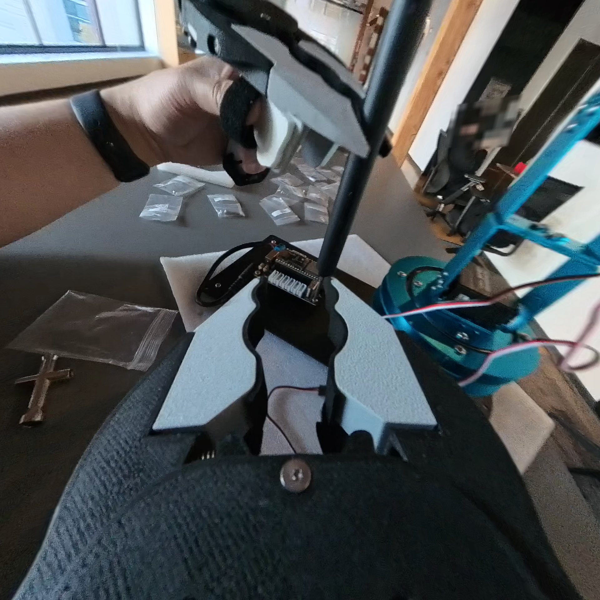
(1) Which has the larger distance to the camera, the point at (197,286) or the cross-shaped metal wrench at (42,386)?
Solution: the point at (197,286)
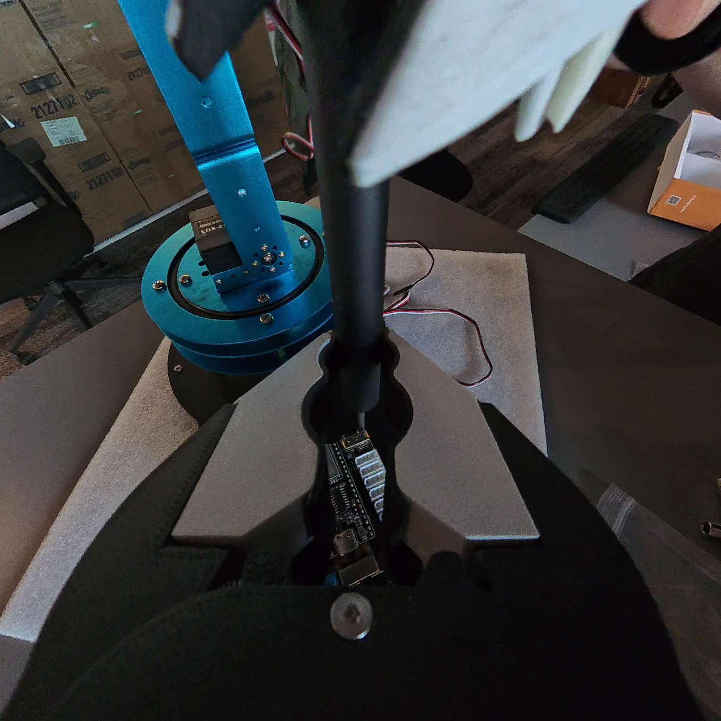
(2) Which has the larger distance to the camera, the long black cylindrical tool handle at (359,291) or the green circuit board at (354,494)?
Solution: the green circuit board
